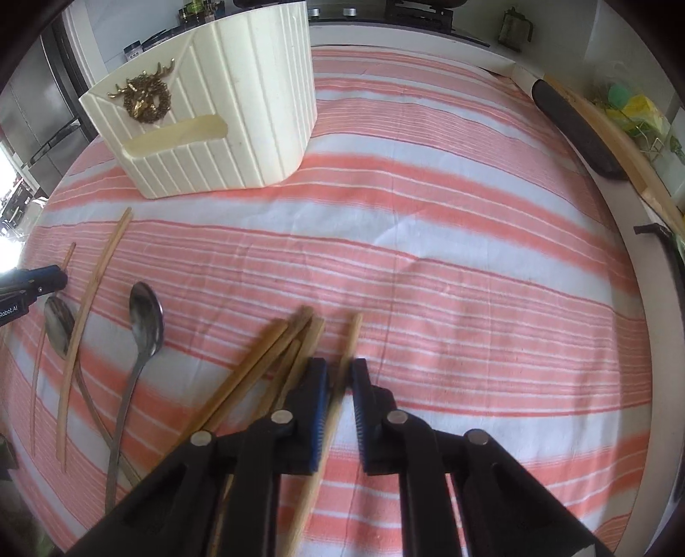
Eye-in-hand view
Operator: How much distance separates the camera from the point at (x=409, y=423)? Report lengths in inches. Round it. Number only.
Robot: 3
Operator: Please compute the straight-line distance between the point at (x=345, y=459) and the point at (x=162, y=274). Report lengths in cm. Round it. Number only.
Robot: 16
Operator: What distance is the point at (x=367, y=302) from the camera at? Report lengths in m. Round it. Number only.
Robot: 0.14
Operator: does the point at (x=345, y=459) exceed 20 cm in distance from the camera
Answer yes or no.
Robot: No.
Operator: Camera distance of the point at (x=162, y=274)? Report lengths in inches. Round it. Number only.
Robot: 6
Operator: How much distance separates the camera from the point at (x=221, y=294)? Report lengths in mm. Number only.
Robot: 140
